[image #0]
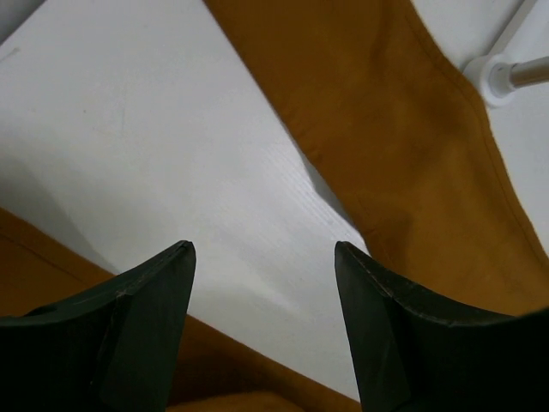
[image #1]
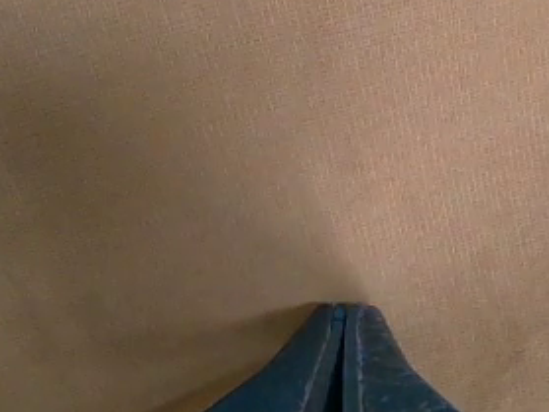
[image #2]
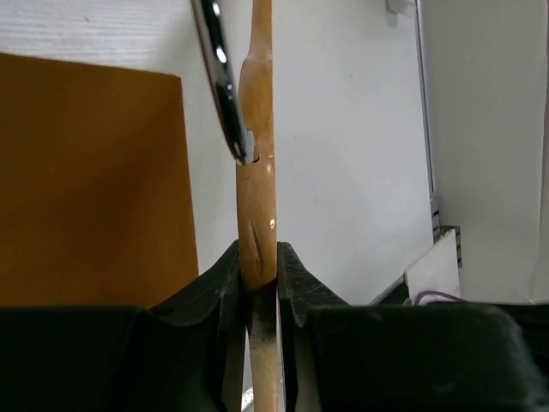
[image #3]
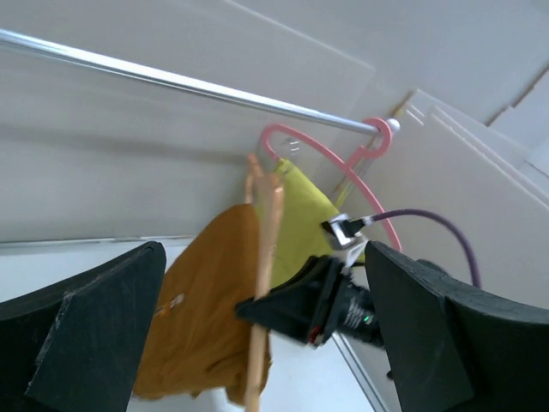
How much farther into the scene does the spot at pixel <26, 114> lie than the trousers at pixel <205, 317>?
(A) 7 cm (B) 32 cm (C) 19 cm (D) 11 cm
(A) 7 cm
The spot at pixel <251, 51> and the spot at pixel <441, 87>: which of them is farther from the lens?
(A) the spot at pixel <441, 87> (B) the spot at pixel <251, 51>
(A) the spot at pixel <441, 87>
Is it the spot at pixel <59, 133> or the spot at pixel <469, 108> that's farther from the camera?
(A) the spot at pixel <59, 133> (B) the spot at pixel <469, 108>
(B) the spot at pixel <469, 108>
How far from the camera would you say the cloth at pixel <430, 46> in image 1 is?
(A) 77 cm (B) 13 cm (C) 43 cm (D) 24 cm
(B) 13 cm
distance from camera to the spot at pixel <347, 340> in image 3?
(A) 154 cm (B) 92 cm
(B) 92 cm
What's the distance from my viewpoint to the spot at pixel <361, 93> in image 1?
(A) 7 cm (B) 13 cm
(B) 13 cm
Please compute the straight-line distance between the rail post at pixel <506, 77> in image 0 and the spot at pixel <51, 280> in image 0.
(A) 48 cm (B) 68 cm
(A) 48 cm
